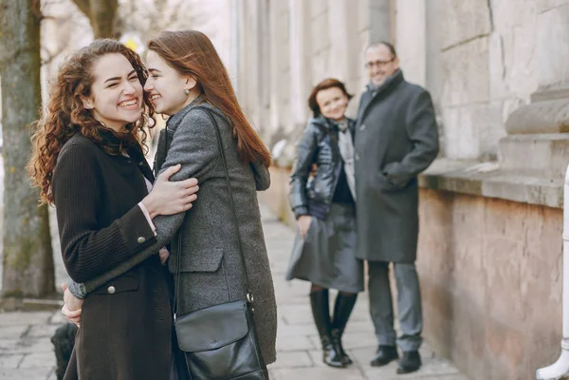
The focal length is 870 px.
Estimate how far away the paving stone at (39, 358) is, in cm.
560.5
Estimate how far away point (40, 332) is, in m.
6.418
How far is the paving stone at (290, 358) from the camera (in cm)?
559.6
